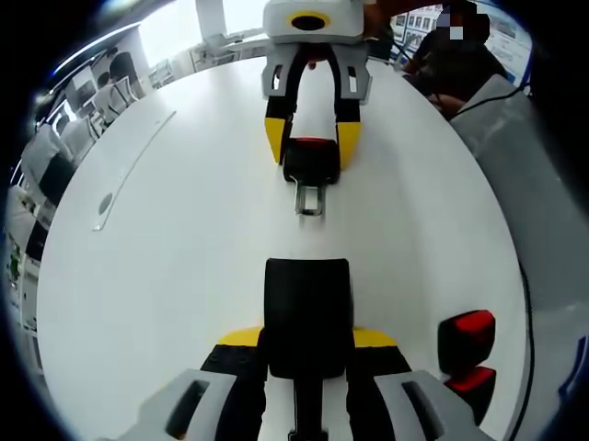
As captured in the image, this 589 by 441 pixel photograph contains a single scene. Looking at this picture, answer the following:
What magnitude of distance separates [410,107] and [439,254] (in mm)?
301

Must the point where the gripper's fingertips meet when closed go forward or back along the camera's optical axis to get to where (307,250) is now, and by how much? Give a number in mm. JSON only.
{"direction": "forward", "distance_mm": 31}

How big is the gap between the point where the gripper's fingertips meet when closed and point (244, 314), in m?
0.05

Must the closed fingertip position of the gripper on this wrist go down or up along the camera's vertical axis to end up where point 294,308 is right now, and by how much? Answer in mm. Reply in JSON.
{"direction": "up", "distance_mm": 21}

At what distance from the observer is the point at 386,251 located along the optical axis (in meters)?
0.14

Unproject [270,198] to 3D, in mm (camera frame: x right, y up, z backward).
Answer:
(-30, 33, -168)

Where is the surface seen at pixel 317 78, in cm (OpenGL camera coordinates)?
(2.7, 33.6, -31.5)

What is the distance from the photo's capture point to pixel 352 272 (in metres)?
0.14

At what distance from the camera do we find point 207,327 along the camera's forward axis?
12.0 cm

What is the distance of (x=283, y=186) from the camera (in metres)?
0.17

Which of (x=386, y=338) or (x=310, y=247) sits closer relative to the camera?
(x=386, y=338)

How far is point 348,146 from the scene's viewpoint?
0.16m

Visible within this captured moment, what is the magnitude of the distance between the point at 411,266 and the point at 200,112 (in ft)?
1.28

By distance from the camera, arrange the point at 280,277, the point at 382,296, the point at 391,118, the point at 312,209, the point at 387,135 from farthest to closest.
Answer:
the point at 391,118, the point at 387,135, the point at 312,209, the point at 382,296, the point at 280,277

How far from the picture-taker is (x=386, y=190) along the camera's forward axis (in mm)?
171

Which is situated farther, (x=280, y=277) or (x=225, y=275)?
(x=225, y=275)

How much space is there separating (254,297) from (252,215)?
6.8cm

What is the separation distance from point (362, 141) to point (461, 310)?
0.679 ft

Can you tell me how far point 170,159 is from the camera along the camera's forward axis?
0.20m

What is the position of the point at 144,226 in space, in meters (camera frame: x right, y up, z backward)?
(-0.173, 0.011, -0.160)

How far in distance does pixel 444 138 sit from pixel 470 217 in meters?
0.16

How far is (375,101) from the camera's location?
26.3cm

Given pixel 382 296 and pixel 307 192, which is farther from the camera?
pixel 307 192

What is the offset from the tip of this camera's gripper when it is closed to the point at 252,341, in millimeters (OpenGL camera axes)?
(-29, 6, 30)

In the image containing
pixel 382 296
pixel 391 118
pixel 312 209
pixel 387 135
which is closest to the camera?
pixel 382 296

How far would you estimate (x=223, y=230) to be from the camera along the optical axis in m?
0.15

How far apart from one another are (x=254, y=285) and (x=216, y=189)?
104 millimetres
